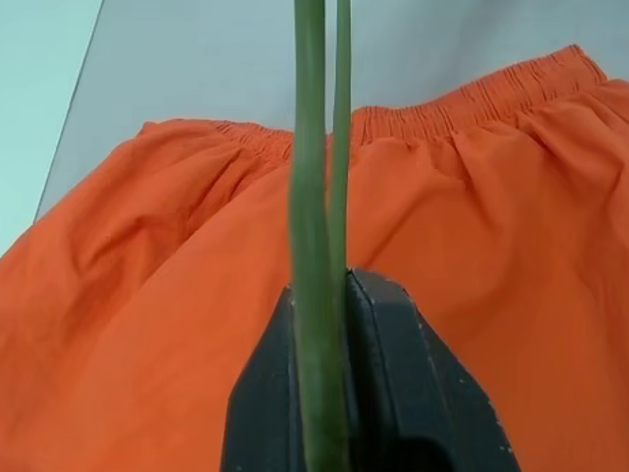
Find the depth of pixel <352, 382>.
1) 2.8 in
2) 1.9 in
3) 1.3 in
1
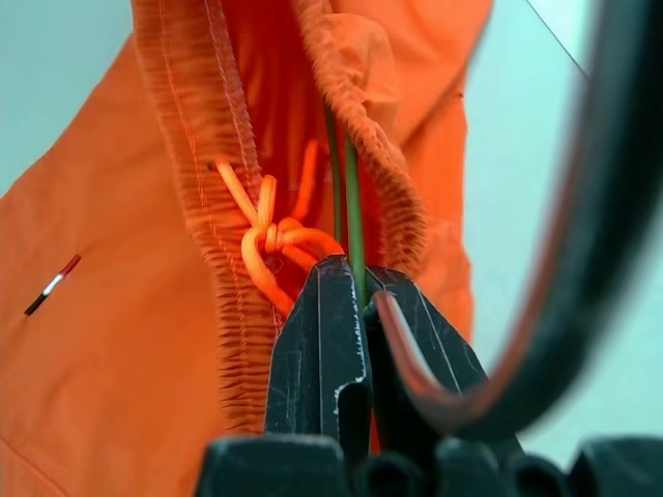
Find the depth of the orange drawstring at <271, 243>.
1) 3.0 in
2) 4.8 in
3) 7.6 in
2
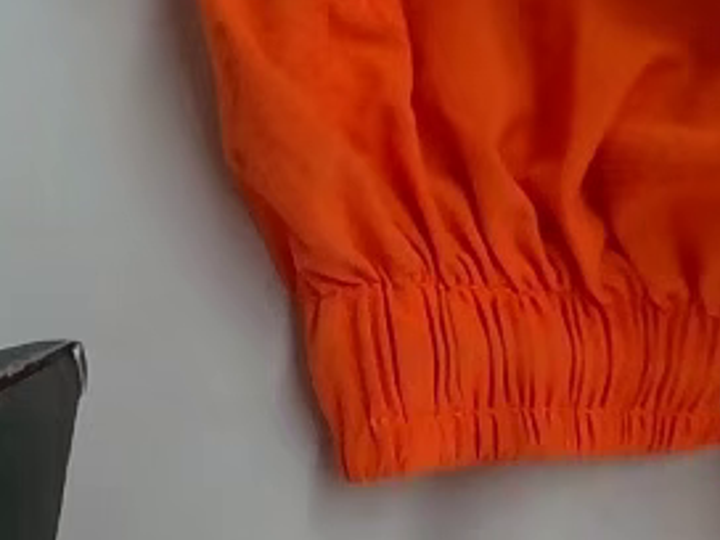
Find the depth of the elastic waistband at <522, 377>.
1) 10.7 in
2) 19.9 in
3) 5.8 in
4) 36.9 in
3
